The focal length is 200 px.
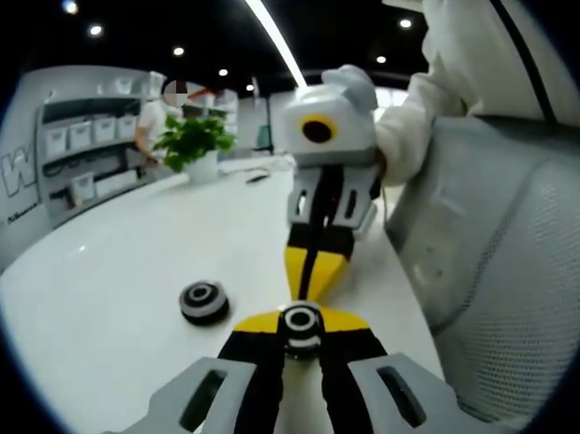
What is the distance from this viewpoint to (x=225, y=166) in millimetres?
1310

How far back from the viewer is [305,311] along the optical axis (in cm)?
11.1

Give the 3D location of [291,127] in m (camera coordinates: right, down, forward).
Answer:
(0.001, -0.071, 0.146)

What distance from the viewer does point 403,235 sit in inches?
9.93

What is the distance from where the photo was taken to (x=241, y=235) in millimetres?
287

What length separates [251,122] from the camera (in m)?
4.690

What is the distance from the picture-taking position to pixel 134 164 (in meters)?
2.142

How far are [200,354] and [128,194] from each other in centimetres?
112.6

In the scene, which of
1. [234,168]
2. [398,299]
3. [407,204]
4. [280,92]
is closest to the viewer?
[398,299]

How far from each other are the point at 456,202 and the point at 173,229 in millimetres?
434

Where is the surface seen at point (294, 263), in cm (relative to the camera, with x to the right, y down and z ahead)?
(0.4, 3.7, 15.4)

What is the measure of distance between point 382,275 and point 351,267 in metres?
0.035

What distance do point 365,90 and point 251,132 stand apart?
5194mm

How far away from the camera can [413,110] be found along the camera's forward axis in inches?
8.67

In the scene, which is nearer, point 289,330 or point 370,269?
point 289,330

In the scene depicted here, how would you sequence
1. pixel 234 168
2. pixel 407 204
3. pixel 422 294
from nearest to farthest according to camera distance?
1. pixel 422 294
2. pixel 407 204
3. pixel 234 168

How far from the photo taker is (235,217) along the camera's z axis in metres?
0.360

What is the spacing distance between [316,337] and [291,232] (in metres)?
0.090

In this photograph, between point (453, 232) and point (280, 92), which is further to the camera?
point (280, 92)

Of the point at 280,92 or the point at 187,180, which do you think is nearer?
the point at 187,180

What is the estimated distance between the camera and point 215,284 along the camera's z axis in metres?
0.156

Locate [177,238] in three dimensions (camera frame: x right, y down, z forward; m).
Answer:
(-0.185, 0.034, 0.289)

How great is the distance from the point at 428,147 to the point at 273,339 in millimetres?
304
